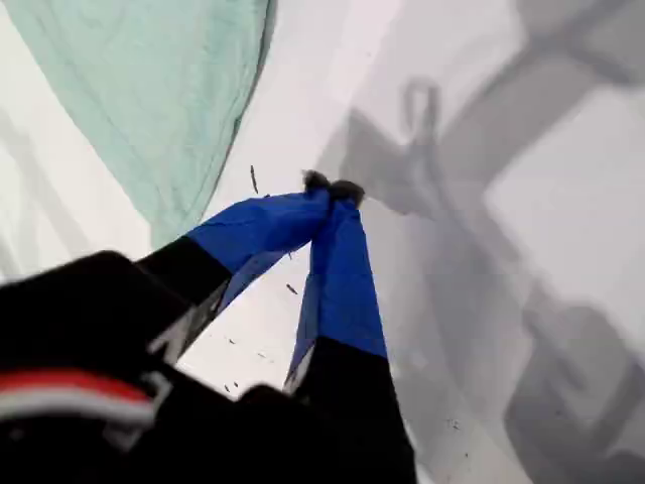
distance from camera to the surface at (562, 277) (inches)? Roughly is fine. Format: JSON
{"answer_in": 6}
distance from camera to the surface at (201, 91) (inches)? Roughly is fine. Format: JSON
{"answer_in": 10}
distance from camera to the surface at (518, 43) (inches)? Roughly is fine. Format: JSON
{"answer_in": 6}
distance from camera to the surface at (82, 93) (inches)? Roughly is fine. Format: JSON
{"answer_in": 13}
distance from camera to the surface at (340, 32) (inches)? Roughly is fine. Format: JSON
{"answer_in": 8}
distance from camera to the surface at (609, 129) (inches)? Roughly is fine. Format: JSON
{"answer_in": 6}
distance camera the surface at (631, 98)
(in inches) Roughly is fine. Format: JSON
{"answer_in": 5}
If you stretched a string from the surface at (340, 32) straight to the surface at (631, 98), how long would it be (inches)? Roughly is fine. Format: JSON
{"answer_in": 4}
